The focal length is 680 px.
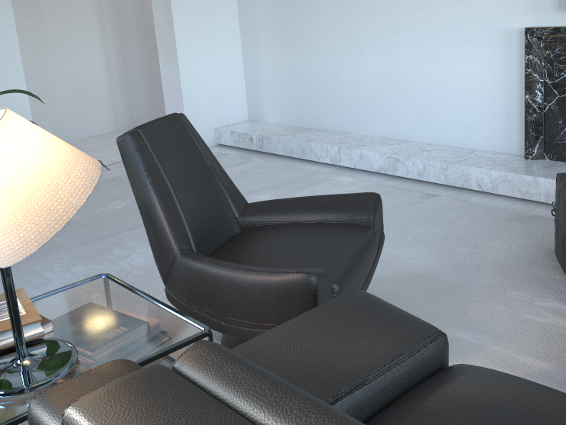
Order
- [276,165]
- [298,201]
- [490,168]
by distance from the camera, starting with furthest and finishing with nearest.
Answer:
[276,165]
[490,168]
[298,201]

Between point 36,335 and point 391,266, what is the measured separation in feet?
5.61

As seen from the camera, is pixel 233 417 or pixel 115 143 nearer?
pixel 233 417

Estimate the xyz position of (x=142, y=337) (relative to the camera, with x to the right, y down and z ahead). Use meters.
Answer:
(-0.35, 0.31, 1.73)

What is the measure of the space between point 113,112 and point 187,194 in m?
4.83

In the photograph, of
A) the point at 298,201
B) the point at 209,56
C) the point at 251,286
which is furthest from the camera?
the point at 209,56

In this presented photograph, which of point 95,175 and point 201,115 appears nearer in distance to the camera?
point 95,175

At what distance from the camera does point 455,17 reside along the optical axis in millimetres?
4158

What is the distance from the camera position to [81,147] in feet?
20.6

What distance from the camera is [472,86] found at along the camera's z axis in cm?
420

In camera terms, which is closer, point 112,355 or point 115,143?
point 112,355

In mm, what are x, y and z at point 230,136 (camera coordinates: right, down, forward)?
(-443, -636, 5658)

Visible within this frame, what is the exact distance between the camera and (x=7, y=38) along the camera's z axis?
4550mm

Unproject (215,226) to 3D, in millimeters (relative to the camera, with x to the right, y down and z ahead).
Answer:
(-249, 49, 2493)

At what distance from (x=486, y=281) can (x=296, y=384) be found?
1.57m

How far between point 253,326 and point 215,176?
2.44ft

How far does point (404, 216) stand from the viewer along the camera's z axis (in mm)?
3650

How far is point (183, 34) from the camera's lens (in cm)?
544

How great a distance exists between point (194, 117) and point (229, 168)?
911 millimetres

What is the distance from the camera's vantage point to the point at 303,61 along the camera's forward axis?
530 cm

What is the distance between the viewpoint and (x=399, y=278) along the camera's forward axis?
2.89 meters

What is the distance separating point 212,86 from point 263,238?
349cm

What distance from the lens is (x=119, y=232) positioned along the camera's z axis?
148 inches
